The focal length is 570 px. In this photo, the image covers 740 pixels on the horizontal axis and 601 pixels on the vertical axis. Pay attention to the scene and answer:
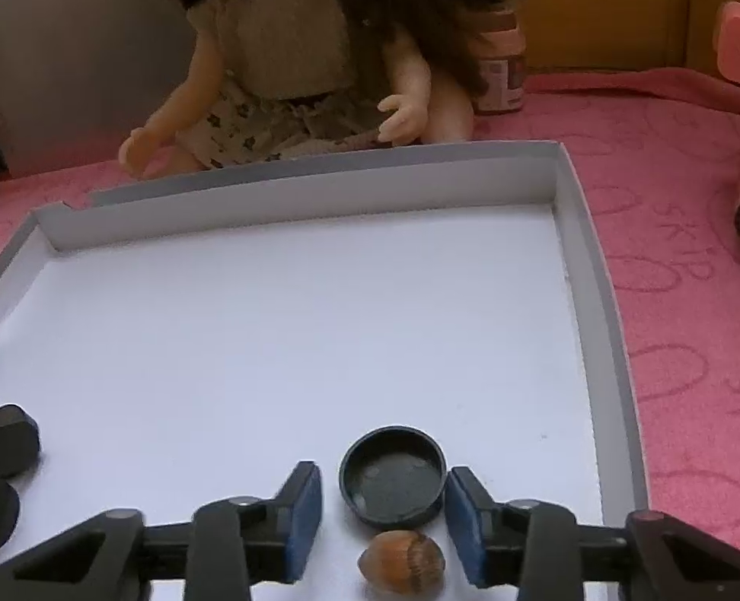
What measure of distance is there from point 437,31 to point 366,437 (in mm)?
217

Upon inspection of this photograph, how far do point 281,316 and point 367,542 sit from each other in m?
0.11

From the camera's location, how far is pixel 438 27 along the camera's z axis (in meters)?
0.28

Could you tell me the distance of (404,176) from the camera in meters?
0.26

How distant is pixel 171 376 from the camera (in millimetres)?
229

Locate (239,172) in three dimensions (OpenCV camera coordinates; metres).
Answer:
(-0.066, -0.065, 0.277)

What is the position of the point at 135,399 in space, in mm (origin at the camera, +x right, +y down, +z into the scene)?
(-99, 41, 223)

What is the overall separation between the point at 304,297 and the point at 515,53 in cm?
19.4

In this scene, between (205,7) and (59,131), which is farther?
(59,131)

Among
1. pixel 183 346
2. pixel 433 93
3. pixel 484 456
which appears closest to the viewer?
pixel 484 456

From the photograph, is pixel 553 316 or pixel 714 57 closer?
pixel 553 316

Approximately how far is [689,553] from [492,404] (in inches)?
4.80

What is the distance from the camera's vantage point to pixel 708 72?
12.48 inches

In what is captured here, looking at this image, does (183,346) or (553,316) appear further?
(183,346)

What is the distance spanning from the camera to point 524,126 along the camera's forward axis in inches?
12.63

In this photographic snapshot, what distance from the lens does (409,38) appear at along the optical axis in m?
0.28

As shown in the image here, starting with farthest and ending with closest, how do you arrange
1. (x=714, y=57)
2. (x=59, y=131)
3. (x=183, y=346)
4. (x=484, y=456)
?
(x=59, y=131), (x=714, y=57), (x=183, y=346), (x=484, y=456)

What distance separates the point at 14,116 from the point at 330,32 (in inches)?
12.38

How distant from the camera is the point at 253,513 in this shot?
9.7 cm

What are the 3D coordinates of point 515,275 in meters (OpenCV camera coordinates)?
(0.060, -0.011, 0.232)

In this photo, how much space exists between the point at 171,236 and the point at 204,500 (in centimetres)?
16.3

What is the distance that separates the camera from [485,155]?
0.25 metres

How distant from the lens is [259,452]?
0.20 metres
